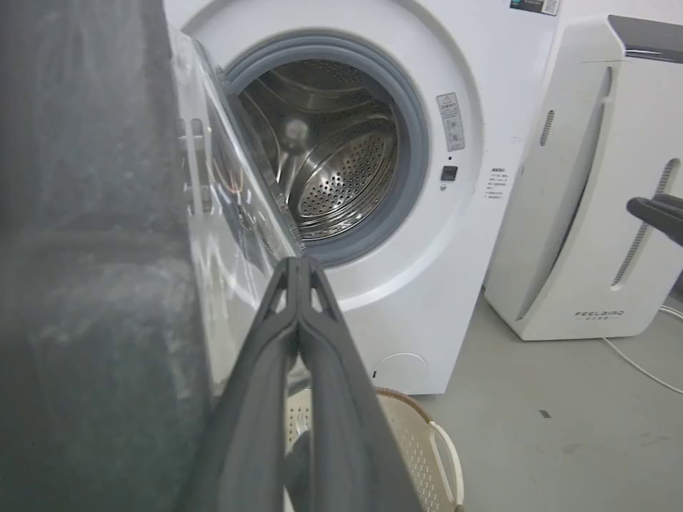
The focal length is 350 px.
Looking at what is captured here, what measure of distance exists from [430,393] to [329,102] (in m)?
0.675

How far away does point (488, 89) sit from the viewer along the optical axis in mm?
469

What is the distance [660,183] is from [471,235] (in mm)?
534

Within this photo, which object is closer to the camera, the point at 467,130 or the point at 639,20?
the point at 467,130

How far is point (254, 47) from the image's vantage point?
1.369ft

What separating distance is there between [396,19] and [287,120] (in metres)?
0.431

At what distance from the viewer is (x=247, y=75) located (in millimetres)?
425

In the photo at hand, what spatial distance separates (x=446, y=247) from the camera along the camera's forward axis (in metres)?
0.574

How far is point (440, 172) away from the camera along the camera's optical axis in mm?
533

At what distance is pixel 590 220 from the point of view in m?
0.790

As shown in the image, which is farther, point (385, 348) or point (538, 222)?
point (538, 222)

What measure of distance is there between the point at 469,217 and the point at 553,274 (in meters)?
0.456

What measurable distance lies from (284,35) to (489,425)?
77.8cm

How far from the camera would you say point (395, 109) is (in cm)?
48.8

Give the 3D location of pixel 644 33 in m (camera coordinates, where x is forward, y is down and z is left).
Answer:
(0.674, -0.427, -0.579)

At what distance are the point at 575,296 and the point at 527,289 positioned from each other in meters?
0.104

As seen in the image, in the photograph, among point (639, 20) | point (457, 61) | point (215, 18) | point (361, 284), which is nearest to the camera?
point (215, 18)

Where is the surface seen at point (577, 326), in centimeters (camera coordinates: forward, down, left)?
(96.5, 18.6, -61.4)

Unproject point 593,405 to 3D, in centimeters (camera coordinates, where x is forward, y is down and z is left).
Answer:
(80.0, 32.6, -54.5)

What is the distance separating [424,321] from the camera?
0.642 m

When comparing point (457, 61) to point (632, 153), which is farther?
point (632, 153)

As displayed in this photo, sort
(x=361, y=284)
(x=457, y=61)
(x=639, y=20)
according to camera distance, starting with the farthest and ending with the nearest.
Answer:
(x=639, y=20)
(x=361, y=284)
(x=457, y=61)

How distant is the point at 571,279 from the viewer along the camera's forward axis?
0.869 meters
